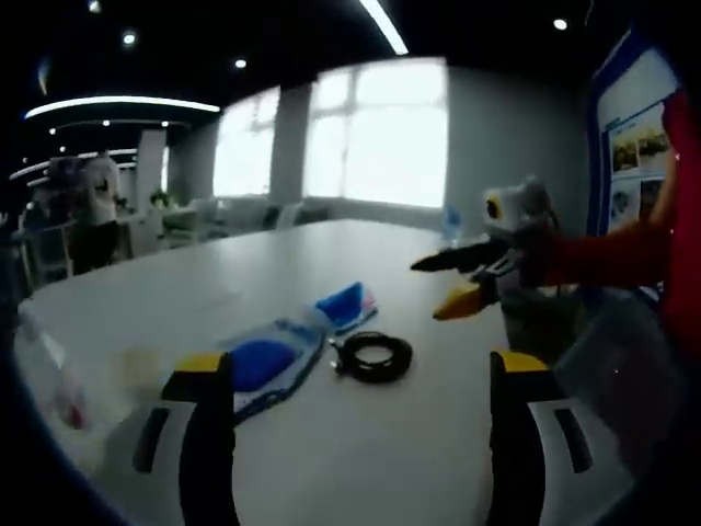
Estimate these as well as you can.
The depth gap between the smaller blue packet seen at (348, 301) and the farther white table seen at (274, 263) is 0.28 metres.
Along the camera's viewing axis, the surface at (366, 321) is 0.44 metres out.
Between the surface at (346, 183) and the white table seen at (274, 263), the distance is 2.07 metres.
